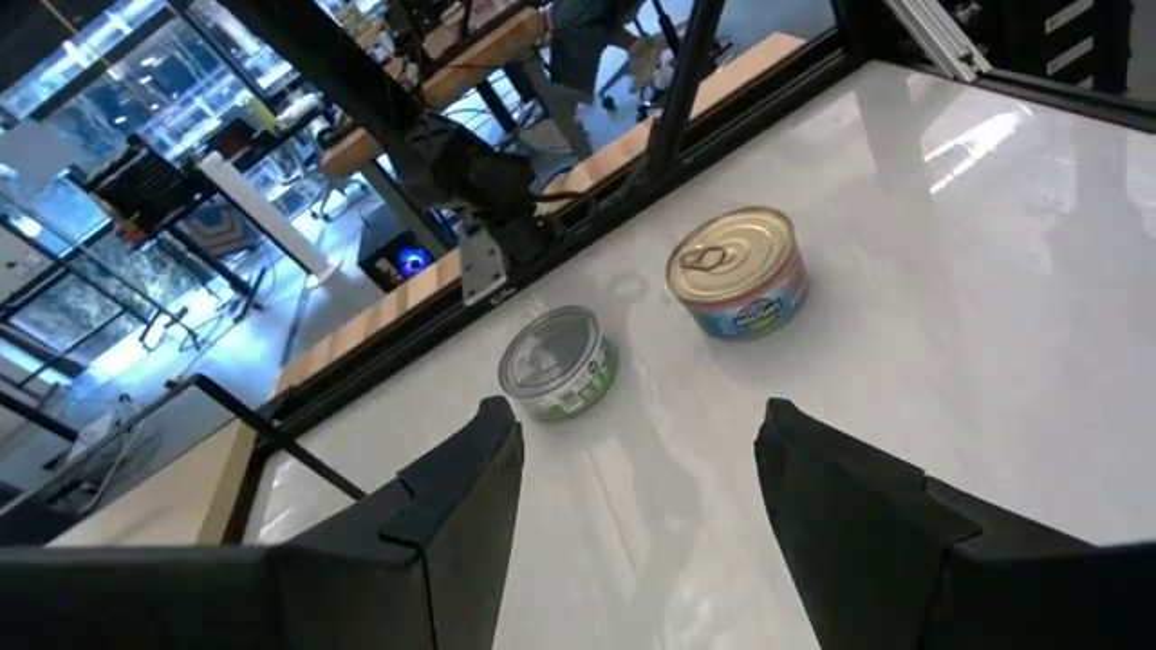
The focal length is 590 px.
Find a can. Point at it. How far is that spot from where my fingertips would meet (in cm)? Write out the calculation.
Where the fingertips would meet: pixel (638, 433), depth: about 11.0 cm
Can: pixel (736, 273), depth: about 36.4 cm
Ahead = object depth - fingertip depth = 36.4 - 11.0 = 25.4 cm
Right of the fingertips: about 8.5 cm
Down from the fingertips: about -5.5 cm
Straight-line distance = sqrt(ahead^2 + right^2 + down^2) = sqrt(25.4^2 + 8.5^2 + (-5.5)^2) = 27.3 cm
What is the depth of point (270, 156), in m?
3.627
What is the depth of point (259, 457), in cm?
61.5
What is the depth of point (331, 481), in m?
0.377
